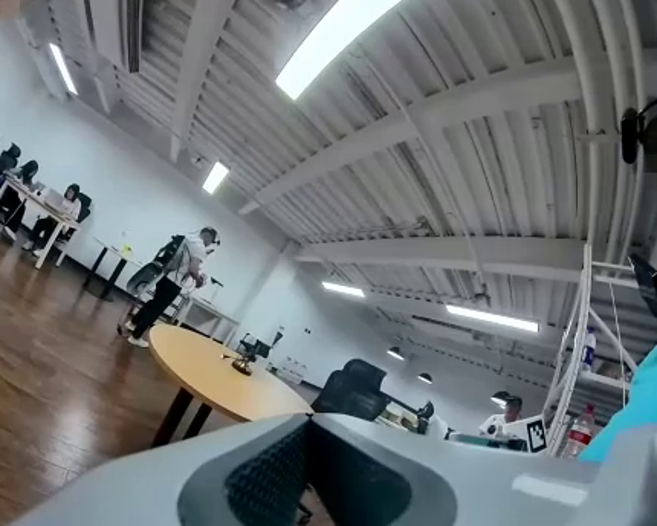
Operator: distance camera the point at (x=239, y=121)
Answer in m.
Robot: 2.325 meters
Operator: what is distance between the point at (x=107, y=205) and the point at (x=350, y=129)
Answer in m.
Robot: 3.482 meters
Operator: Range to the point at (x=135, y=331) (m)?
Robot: 1.908 meters
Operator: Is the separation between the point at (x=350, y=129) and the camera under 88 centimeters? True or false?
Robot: false
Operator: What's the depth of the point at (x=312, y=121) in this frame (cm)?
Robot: 204.9 centimeters
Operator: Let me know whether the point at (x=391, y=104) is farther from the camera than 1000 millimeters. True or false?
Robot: true
